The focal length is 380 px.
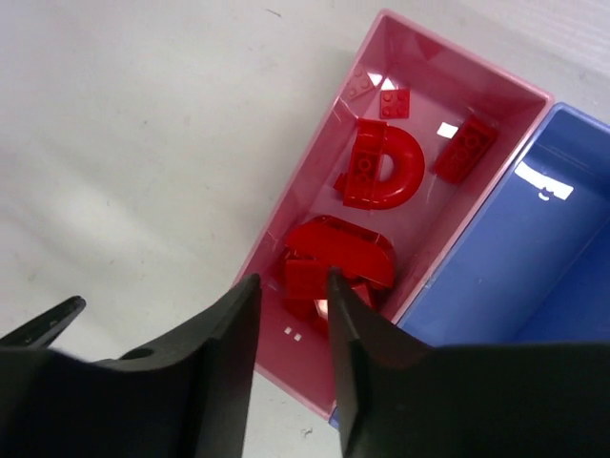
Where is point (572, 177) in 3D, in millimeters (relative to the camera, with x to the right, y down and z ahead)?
(139, -28, 194)

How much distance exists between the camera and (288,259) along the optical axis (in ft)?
0.716

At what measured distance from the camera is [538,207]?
203 mm

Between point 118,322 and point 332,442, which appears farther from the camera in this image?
point 118,322

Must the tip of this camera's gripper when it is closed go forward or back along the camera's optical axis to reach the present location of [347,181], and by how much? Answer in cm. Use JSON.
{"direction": "forward", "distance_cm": 6.2}

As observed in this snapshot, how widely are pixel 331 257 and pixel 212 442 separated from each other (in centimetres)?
13.6

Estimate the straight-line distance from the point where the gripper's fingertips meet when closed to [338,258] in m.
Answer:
0.059

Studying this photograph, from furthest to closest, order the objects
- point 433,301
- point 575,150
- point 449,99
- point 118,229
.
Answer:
point 118,229 > point 433,301 > point 449,99 > point 575,150

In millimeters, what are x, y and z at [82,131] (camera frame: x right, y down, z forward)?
(-166, -74, 276)

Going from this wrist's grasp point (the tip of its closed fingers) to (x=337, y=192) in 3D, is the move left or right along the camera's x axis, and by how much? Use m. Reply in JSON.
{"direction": "right", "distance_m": 0.024}

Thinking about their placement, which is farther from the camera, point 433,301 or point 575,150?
point 433,301

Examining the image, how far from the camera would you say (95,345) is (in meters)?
0.308

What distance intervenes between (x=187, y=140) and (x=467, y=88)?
0.176 metres

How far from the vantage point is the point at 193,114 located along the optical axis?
251 millimetres

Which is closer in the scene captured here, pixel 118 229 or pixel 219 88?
pixel 219 88

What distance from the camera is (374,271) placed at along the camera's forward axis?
199 millimetres

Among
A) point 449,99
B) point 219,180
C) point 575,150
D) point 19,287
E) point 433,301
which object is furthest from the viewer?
point 19,287

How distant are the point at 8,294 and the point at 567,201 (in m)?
0.425

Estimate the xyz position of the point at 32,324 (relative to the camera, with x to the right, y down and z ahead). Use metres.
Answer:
(-0.108, 0.037, 0.147)

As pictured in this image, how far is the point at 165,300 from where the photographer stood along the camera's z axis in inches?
11.08

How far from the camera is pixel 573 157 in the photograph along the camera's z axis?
17.8 cm

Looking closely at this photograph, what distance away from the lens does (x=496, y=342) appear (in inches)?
8.64

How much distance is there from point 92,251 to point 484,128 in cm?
28.5

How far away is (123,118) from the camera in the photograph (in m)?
0.265

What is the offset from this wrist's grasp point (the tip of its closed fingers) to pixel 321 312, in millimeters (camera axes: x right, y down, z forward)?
(14, 28, 70)

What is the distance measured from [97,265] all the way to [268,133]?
17.4 cm

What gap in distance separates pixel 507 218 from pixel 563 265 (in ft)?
0.129
